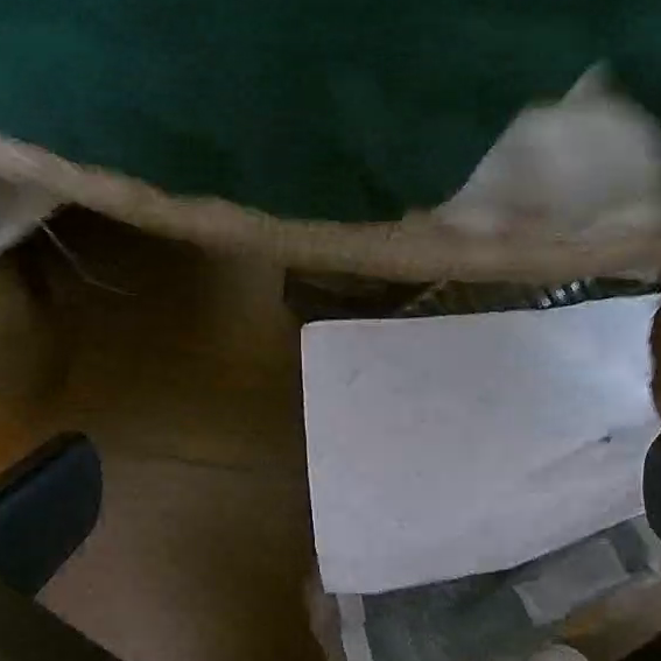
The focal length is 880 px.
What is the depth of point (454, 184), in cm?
10.0
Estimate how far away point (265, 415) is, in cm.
30.5
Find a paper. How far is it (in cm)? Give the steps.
Position in the image: (477, 442)
Edge pixels: (478, 315), (500, 569)
Size in pixels = sqrt((500 - 478)**2 + (569 - 315)**2) = 255 px
Physical size ~ 8.2 cm
Distance from the camera = focal length * physical size / size in pixels = 880 * 8.2 / 255 = 28.3 cm
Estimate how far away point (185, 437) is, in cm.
30.0
